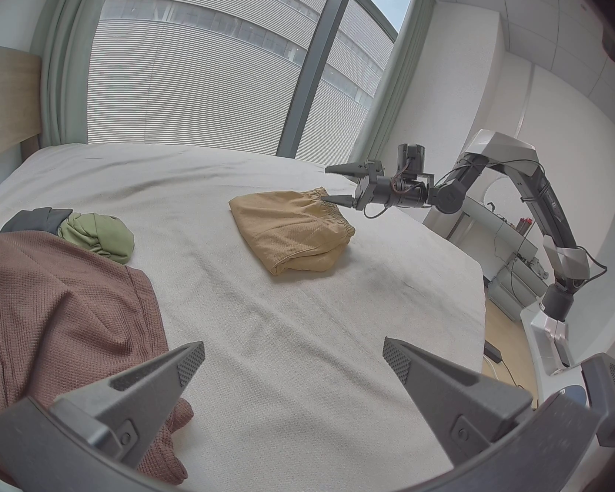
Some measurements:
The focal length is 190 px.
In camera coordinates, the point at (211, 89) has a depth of 88cm.
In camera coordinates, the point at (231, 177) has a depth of 61cm.
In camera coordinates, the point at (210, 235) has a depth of 33cm.
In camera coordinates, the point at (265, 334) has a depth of 22cm.
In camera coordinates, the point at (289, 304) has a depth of 27cm.
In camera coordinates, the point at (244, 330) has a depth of 21cm.
